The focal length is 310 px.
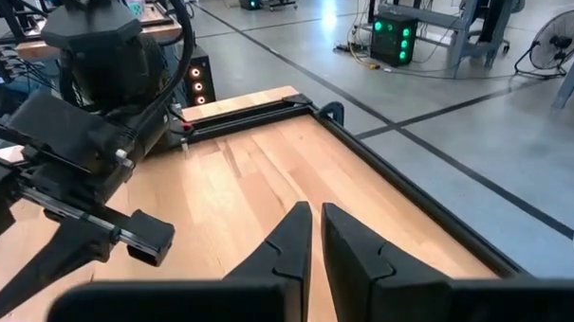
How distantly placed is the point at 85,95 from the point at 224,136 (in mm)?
475

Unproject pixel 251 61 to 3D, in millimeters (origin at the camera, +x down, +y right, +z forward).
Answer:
(-1195, -418, 3680)

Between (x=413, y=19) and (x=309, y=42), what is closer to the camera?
(x=413, y=19)

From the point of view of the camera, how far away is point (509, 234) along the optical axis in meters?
1.482

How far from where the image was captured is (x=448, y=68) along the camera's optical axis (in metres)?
3.265

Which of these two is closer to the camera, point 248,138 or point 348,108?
point 248,138

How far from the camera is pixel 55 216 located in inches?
8.90

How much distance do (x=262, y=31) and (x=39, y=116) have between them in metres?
4.933

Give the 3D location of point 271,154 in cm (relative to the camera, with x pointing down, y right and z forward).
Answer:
(-1.3, -3.1, 63.6)

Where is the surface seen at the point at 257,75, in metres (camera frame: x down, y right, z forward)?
(-0.922, -0.315, 3.310)

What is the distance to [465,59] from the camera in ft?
11.375

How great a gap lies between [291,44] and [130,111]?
4.204 metres

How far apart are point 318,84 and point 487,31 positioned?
1809 millimetres

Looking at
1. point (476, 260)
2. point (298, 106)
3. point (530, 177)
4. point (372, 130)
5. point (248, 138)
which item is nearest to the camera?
point (476, 260)

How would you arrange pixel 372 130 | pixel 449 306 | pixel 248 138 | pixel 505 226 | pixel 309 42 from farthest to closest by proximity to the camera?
pixel 309 42 > pixel 372 130 > pixel 505 226 > pixel 248 138 > pixel 449 306

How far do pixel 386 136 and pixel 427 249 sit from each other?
192.0 centimetres

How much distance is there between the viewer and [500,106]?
256.3cm

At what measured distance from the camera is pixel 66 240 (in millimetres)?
209

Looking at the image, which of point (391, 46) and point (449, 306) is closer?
point (449, 306)

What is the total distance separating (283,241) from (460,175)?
2074mm

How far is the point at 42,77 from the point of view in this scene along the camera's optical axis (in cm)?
163.0

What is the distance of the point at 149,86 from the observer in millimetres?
249

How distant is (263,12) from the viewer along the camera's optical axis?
562.3 centimetres
